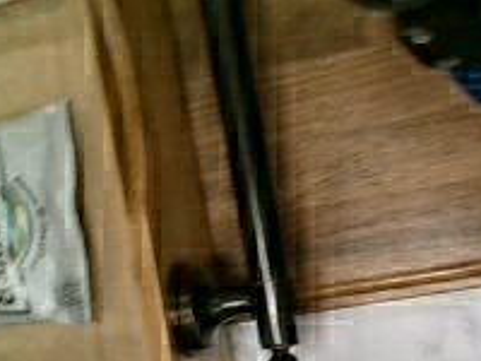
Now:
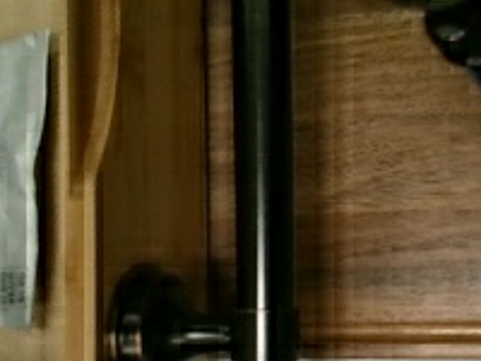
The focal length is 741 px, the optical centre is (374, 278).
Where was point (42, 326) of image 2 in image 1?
[96, 320]
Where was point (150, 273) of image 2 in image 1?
[185, 267]
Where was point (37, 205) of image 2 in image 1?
[80, 231]
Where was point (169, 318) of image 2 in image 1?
[204, 297]
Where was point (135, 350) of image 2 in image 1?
[190, 319]
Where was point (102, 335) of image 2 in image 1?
[166, 312]
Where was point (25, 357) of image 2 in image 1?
[85, 344]
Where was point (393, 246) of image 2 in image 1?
[346, 226]
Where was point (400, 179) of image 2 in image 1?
[344, 176]
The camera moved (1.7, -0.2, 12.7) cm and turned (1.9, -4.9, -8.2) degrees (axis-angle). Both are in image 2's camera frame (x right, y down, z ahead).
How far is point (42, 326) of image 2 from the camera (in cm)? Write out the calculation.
In image 1: (96, 320)
Lens distortion: small
Corrected for the turn = (96, 320) rotated by (-1.9, 4.9, 8.2) degrees = (161, 308)
Shift in x = 161 − 42 = 119 px
Pixels from centre = 161 − 374 = -213 px
Depth = (focal length × move right − pixels from centre × move ahead) ÷ shift = (741 × 1.7 − (-213) × 12.7) ÷ 119 = (1259.7 − (-2705.1)) ÷ 119 = 3964.8 ÷ 119 = 33.3 cm
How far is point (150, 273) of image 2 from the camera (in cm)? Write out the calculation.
In image 1: (185, 267)
Lens distortion: small
Corrected for the turn = (185, 267) rotated by (-1.9, 4.9, 8.2) degrees = (253, 270)
Shift in x = 253 − 150 = 103 px
Pixels from centre = 253 − 374 = -121 px
Depth = (focal length × move right − pixels from centre × move ahead) ÷ shift = (741 × 1.7 − (-121) × 12.7) ÷ 103 = (1259.7 − (-1536.7)) ÷ 103 = 2796.4 ÷ 103 = 27.1 cm
